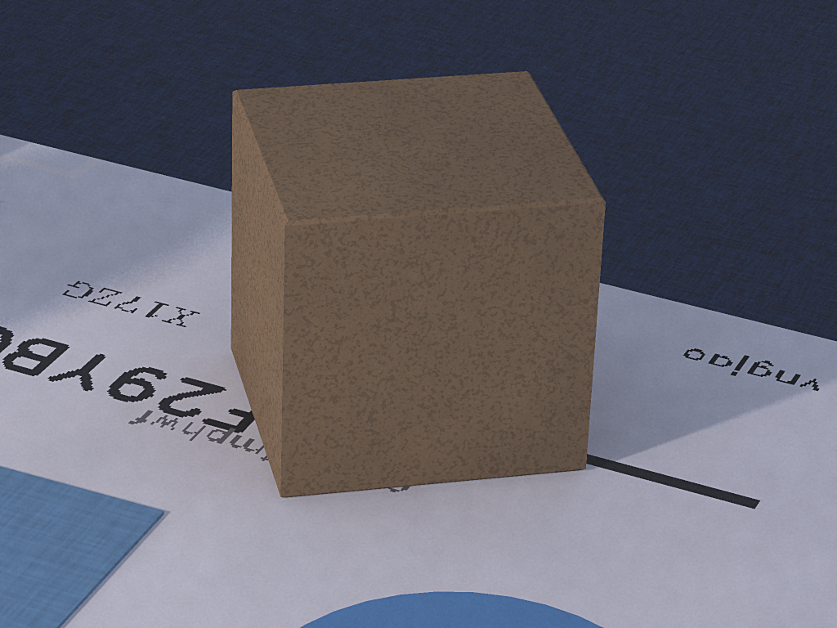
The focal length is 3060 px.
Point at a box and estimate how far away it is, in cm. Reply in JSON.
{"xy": [413, 281], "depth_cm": 65.1}
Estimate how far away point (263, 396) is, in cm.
68.3
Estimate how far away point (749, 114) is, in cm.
273.4
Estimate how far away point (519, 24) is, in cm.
288.3
